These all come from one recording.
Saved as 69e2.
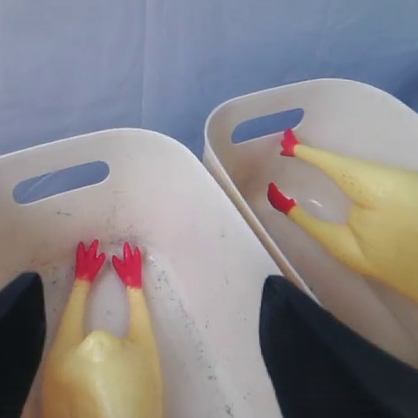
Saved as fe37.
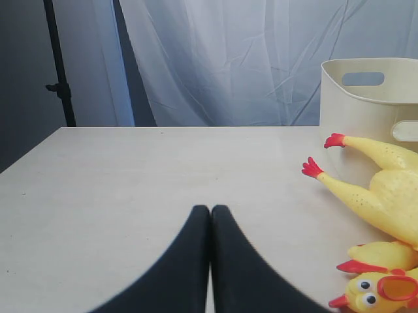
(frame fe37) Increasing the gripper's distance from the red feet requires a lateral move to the left.
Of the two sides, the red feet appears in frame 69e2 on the left.
